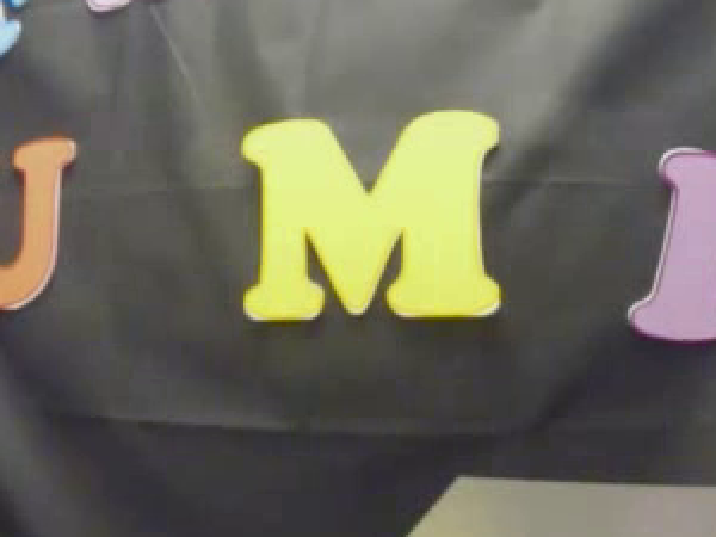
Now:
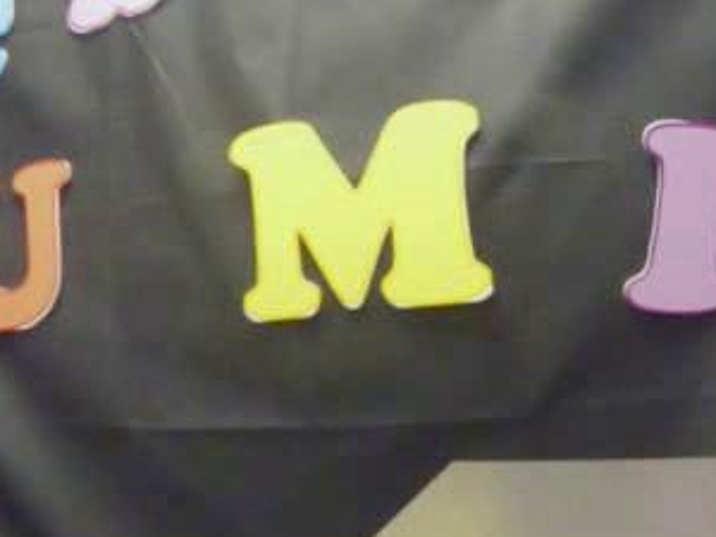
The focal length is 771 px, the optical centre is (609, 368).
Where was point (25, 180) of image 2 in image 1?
[27, 156]
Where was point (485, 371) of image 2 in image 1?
[482, 385]
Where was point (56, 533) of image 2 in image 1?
[18, 520]
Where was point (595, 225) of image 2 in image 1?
[605, 248]
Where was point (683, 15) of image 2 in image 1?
[709, 44]
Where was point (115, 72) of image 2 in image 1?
[131, 54]
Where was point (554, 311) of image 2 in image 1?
[557, 330]
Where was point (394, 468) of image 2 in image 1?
[385, 478]
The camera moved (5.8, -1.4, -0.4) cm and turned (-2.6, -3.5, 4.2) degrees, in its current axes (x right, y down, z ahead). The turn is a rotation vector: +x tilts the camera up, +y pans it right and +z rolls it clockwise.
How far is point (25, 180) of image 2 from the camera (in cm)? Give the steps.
In image 1: (27, 156)
Lens distortion: too large to triangulate
Depth by eye ≈ 98.3 cm
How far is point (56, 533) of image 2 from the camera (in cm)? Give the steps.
In image 1: (18, 520)
Lens distortion: too large to triangulate
Depth by eye ≈ 104.3 cm
